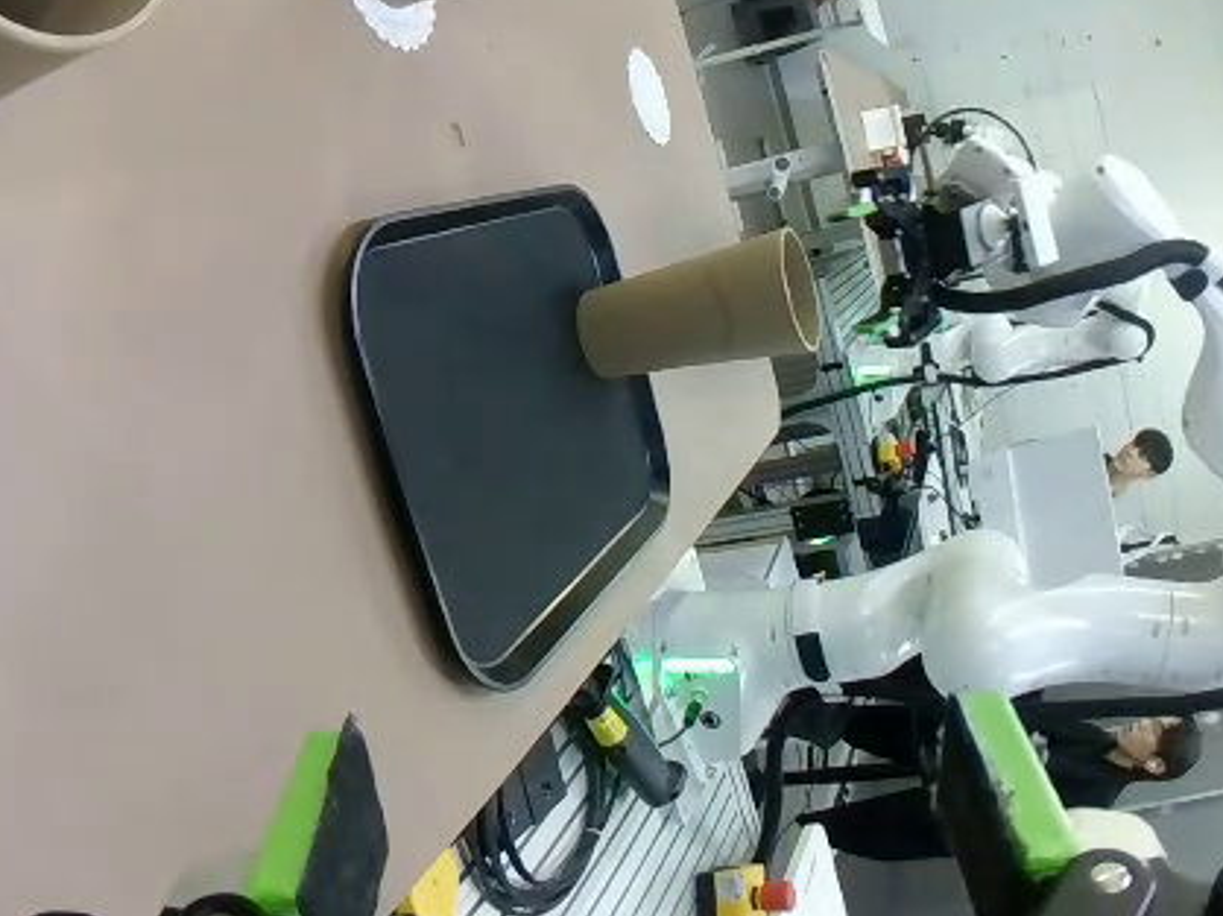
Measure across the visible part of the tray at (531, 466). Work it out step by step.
Actual size ≈ 26.2 cm
Edge pixels: (453, 208), (570, 628)
Apparent size = sqrt((570 - 453)^2 + (628 - 208)^2) = 436 px
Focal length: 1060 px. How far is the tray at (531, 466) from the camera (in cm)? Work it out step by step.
Distance from the camera = focal length * actual size / apparent size = 1060 * 26.2 / 436 = 63.7 cm
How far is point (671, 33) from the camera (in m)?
1.097
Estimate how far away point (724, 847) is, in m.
1.166
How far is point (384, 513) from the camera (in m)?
0.505
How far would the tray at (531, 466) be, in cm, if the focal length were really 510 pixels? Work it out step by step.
Distance from the camera = focal length * actual size / apparent size = 510 * 26.2 / 436 = 30.6 cm
